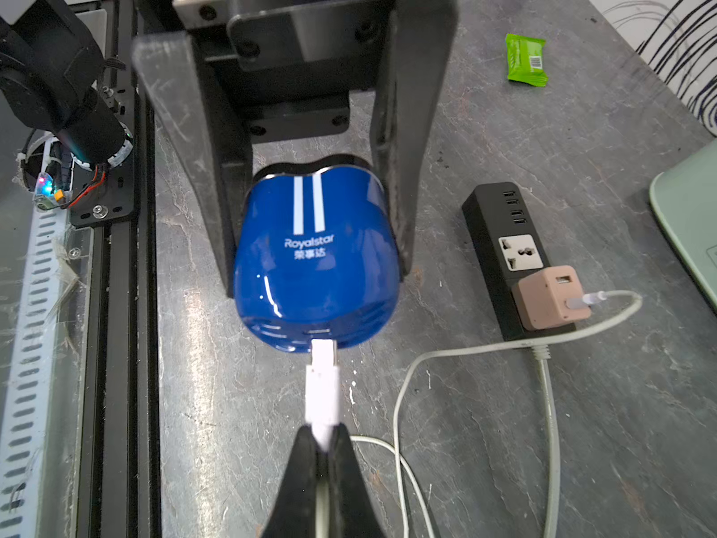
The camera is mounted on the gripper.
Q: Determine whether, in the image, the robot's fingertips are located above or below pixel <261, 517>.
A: Above
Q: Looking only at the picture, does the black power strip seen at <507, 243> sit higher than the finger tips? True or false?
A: True
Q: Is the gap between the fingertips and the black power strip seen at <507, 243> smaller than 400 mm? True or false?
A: True
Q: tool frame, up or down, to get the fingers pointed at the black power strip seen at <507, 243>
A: Down
